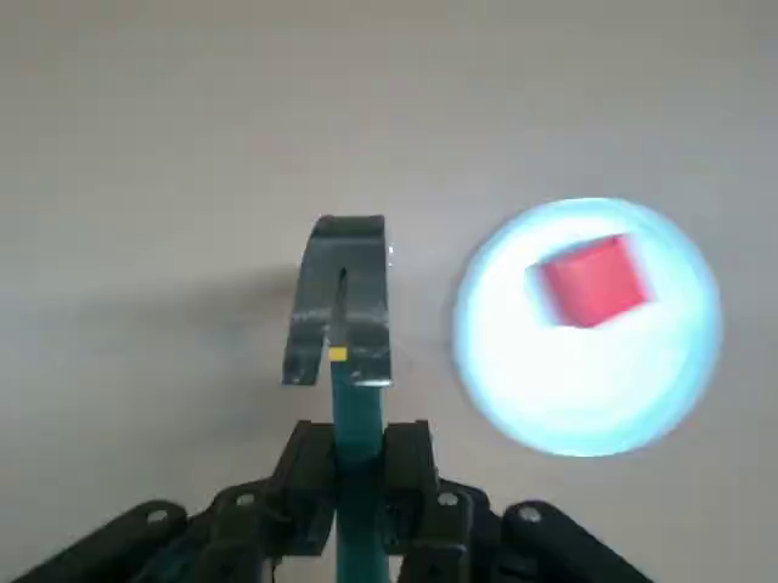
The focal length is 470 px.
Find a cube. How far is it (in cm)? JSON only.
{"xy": [592, 279], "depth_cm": 30.0}
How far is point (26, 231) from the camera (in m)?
0.317
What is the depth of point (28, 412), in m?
0.320
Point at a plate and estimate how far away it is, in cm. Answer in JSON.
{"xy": [573, 395], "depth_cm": 34.4}
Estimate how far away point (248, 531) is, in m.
0.089
